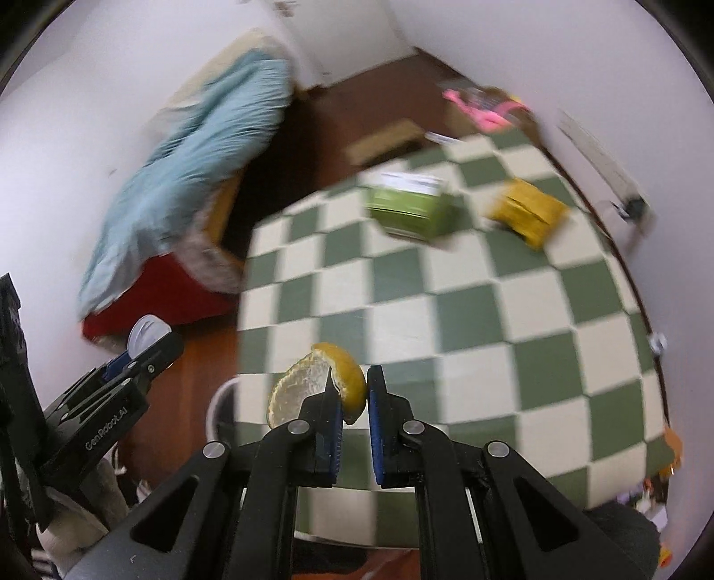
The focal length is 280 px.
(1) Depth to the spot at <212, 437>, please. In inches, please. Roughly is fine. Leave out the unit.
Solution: 23
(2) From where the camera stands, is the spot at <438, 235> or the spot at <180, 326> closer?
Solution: spot at <438, 235>
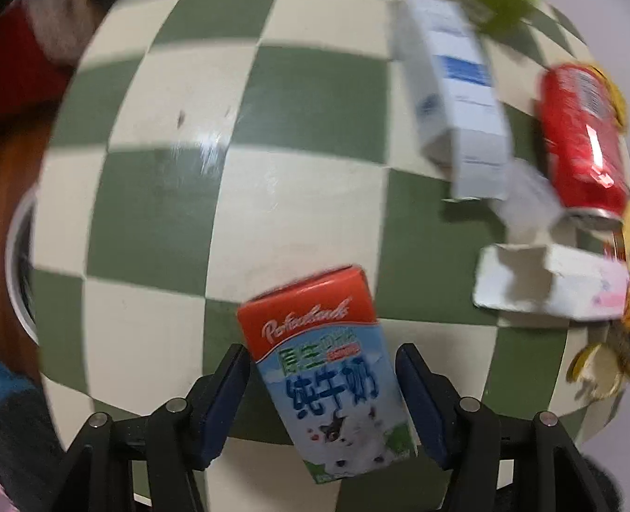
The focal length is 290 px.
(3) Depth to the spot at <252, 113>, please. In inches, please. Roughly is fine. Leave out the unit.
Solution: 5
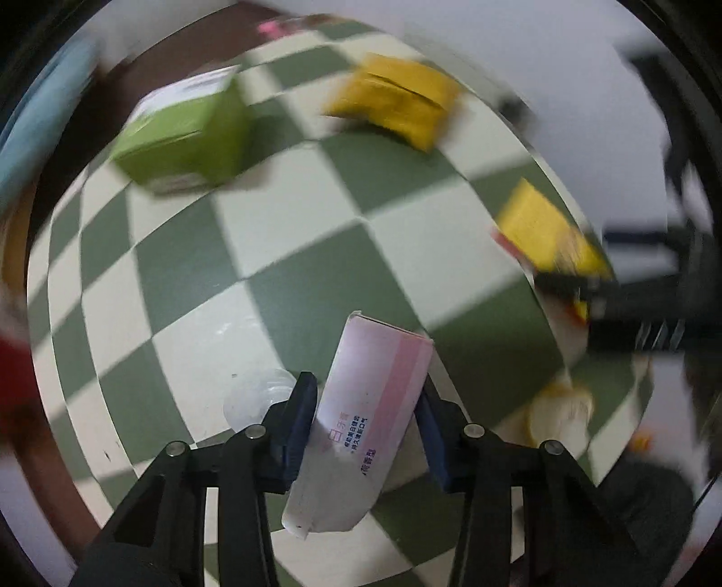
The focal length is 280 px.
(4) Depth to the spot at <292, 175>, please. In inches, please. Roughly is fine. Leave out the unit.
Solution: 7
